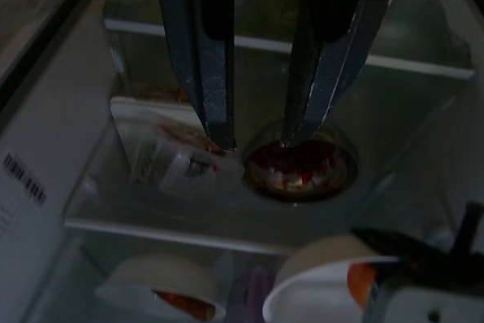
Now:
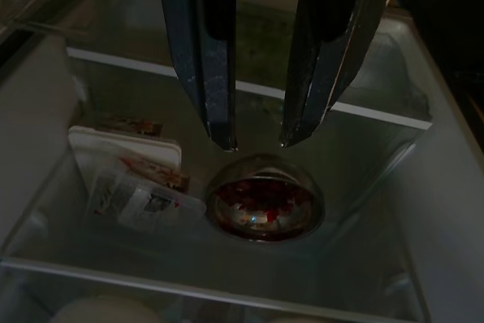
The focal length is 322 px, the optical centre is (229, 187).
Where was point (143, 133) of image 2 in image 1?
[180, 100]
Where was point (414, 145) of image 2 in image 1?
[455, 96]
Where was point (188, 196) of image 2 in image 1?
[226, 159]
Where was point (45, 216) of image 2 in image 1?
[95, 182]
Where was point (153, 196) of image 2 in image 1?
[192, 161]
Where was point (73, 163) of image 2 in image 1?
[115, 133]
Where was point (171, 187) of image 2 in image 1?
[210, 151]
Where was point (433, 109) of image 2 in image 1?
[475, 57]
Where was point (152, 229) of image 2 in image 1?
[191, 194]
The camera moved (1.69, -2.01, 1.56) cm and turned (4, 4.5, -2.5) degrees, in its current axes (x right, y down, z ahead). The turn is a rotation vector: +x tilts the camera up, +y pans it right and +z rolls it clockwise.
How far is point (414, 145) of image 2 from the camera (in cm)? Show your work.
In image 1: (455, 96)
Lens distortion: small
With the camera's turn undone = (455, 96) rotated by (-4, -4.5, 2.5) degrees = (419, 132)
Parallax in y = 132 - 145 = -13 px
Pixels from centre = 132 - 187 = -55 px
Depth = (focal length * move down - pixels from centre * move ahead) / parallax = (322 * (-2.01) - (-55) * 1.56) / (-13) = (-647.22 - (-85.8)) / (-13) = -561.42 / (-13) = 43.2 cm
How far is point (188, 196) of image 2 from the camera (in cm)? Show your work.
In image 1: (226, 159)
Lens distortion: small
With the camera's turn undone = (226, 159) rotated by (-4, -4.5, 2.5) degrees = (201, 181)
Parallax in y = 181 - 196 = -15 px
Pixels from centre = 181 - 187 = -6 px
Depth = (focal length * move down - pixels from centre * move ahead) / parallax = (322 * (-2.01) - (-6) * 1.56) / (-15) = (-647.22 - (-9.36)) / (-15) = -637.86 / (-15) = 42.5 cm
